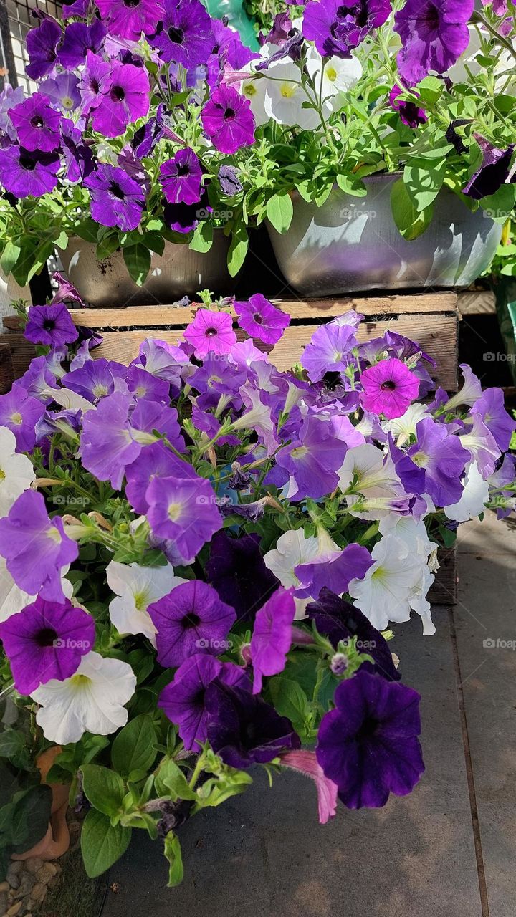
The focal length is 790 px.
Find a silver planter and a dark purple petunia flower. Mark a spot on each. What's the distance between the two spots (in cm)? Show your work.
Silver planter: pixel (378, 244), depth ≈ 97.4 cm
Dark purple petunia flower: pixel (371, 741), depth ≈ 49.1 cm
Offset across the image ≈ 44.8 cm
Depth offset = 97.4 - 49.1 = 48.3 cm
Straight-line distance = √(offset across the image² + depth offset²) = √(44.8² + 48.3²) = 65.9 cm
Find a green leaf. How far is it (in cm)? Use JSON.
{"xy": [102, 842], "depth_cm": 54.2}
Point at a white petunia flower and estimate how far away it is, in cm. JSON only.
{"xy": [85, 700], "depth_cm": 53.1}
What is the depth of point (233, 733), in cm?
49.9
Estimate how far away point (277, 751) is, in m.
0.496
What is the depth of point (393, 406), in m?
0.754
